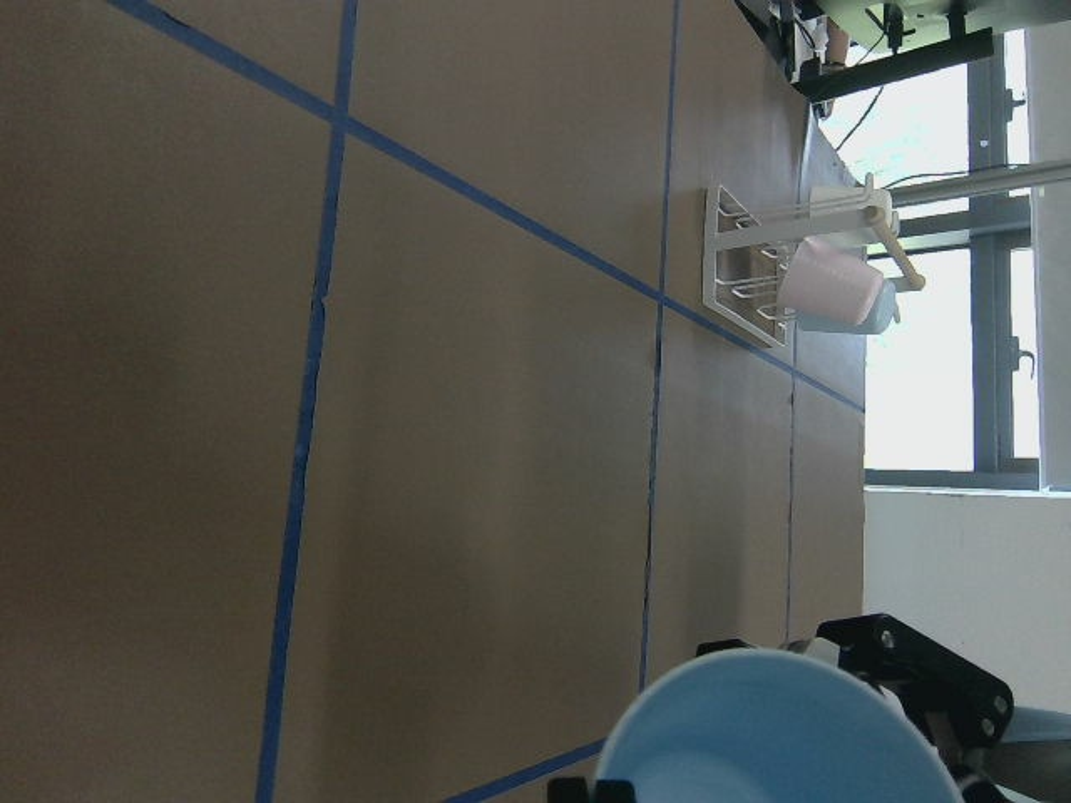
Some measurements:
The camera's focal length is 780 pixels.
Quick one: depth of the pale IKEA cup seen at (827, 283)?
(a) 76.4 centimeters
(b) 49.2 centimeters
(a) 76.4 centimeters
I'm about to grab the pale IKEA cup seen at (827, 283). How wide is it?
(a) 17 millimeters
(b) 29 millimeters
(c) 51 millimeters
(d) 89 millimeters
(d) 89 millimeters
